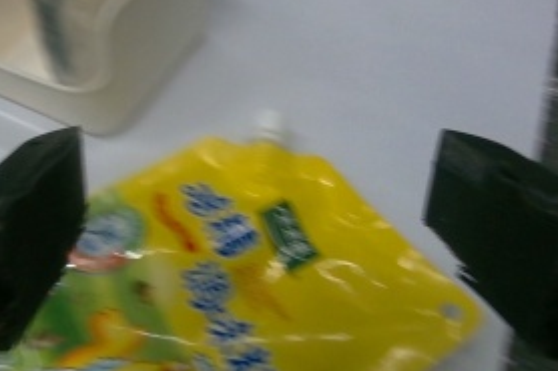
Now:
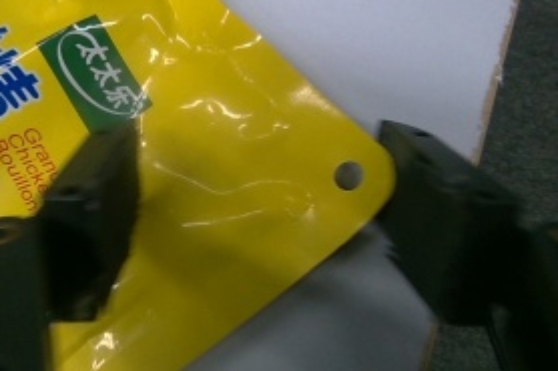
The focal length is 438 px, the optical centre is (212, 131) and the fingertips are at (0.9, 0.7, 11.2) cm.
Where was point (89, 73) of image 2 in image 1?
[284, 233]
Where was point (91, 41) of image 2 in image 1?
[284, 213]
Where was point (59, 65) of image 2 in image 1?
[266, 226]
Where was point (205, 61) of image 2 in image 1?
[353, 233]
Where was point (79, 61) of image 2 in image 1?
[278, 225]
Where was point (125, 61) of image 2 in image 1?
[305, 228]
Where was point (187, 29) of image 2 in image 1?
[340, 212]
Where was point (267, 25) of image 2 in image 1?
[385, 214]
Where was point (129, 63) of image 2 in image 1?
[308, 229]
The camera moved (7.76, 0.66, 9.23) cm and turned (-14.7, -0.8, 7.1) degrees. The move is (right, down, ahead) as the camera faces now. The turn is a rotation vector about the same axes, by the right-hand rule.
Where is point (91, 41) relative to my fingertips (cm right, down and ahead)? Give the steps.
Same point in image 1: (284, 213)
Lens distortion: small
Without the rotation = (284, 213) rotated by (14.7, 0.8, -7.1) degrees = (292, 90)
Disparity in x = 292 - 91 = 201 px
Pixels from centre = 292 - 212 = 80 px
Depth = (focal length · move right - pixels from centre · move ahead) / disparity = (438 · 7.76 - 80 · 9.23) / 201 = (3398.88 - 738.4) / 201 = 2660.48 / 201 = 13.2 cm
Right of the camera = (x - centre x) · depth / focal length = (91 - 212) · 13.2 / 438 = -3.6 cm
Down from the camera = (y - centre y) · depth / focal length = (41 - 131) · 13.2 / 438 = -2.7 cm
From the fingertips = (right, down, depth) - fingertips = (-3.6, -2.7, 13.2) - (0.9, 0.7, 11.2) = (-4.5, -3.4, 2.0) cm
Between the fingers? no
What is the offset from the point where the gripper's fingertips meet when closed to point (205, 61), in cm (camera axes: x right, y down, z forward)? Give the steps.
Same point in image 1: (353, 233)
Lens distortion: small
Without the rotation = (353, 233) rotated by (14.7, 0.8, -7.1) degrees = (361, 101)
Disparity in x = 361 - 205 = 156 px
Pixels from centre = 361 - 212 = 149 px
Depth = (focal length · move right - pixels from centre · move ahead) / disparity = (438 · 7.76 - 149 · 9.23) / 156 = (3398.88 - 1375.27) / 156 = 2023.61 / 156 = 13.0 cm
Right of the camera = (x - centre x) · depth / focal length = (205 - 212) · 13.0 / 438 = -0.2 cm
Down from the camera = (y - centre y) · depth / focal length = (61 - 131) · 13.0 / 438 = -2.1 cm
From the fingertips = (right, down, depth) - fingertips = (-0.2, -2.1, 13.0) - (0.9, 0.7, 11.2) = (-1.1, -2.8, 1.8) cm
Between the fingers? no
